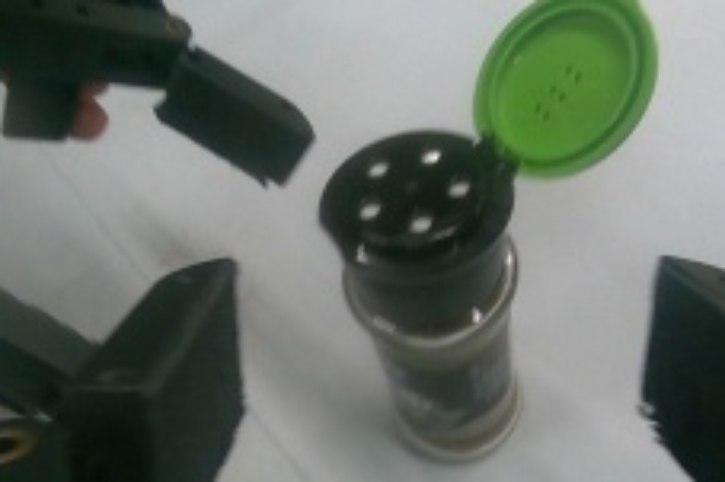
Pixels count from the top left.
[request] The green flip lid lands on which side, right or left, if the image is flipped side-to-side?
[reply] Left
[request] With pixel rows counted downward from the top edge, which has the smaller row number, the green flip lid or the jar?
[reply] The green flip lid
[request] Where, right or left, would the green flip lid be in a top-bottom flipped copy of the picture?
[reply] Right
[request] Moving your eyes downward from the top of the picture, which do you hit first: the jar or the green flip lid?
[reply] The green flip lid
